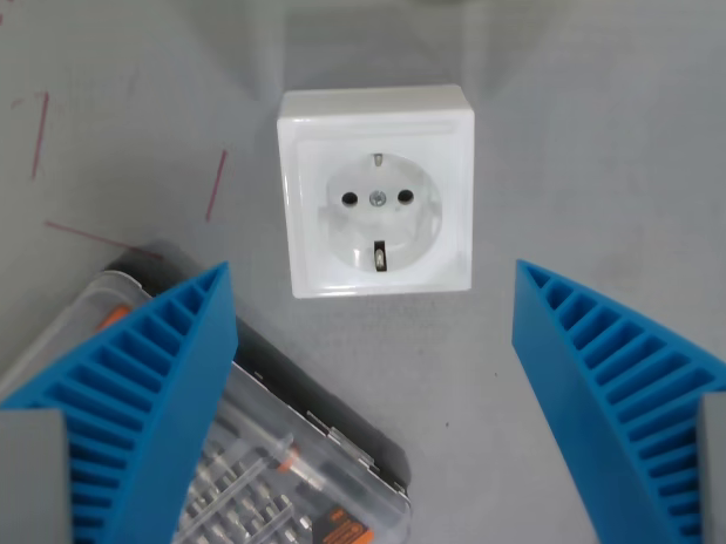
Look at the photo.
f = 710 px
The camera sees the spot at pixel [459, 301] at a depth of 0.293 metres.
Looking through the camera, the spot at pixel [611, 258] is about 0.286 metres away.
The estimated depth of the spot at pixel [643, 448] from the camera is 0.098 metres.
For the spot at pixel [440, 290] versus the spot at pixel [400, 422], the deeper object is the spot at pixel [400, 422].
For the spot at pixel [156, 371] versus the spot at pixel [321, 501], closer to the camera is the spot at pixel [156, 371].
